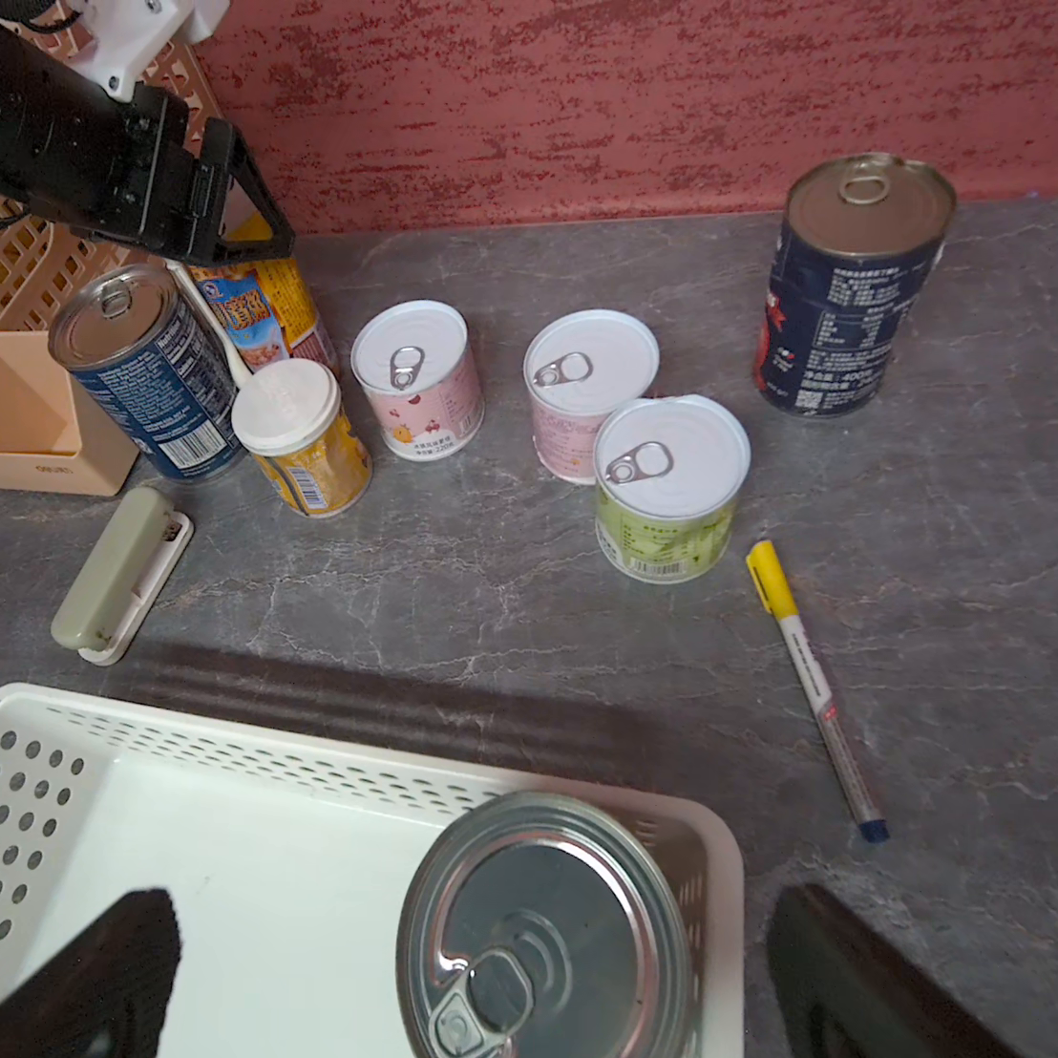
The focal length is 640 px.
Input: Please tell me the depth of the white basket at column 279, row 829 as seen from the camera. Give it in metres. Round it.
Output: 0.33 m
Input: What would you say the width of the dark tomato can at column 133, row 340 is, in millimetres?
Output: 81 mm
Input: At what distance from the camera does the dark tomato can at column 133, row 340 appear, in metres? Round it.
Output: 0.38 m
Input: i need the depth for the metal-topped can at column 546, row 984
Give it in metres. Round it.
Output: 0.19 m
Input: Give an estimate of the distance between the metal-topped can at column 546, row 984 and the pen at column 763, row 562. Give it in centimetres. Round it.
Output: 23 cm
